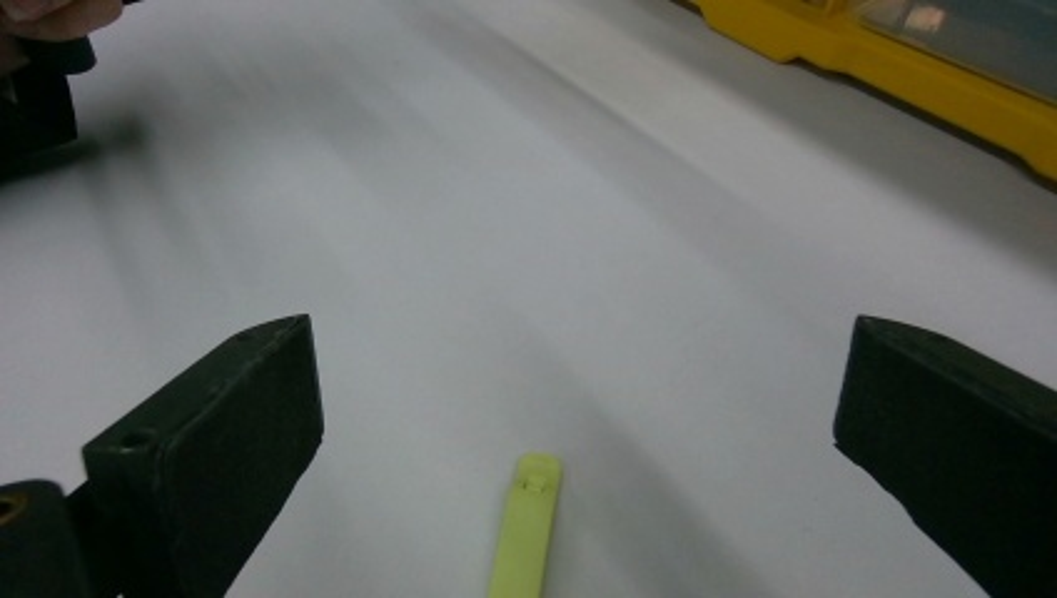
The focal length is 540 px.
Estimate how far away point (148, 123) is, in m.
0.284
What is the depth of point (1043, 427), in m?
0.063
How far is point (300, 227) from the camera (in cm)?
22.9
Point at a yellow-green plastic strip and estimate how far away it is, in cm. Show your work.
Position in the image: (527, 524)
Edge pixels: (502, 522), (551, 531)
Size in pixels = √((551 − 502)² + (531 − 522)²) = 50 px
Physical size ≈ 1.3 cm
Distance = focal length × physical size / size in pixels = 540 × 1.3 / 50 = 14.0 cm
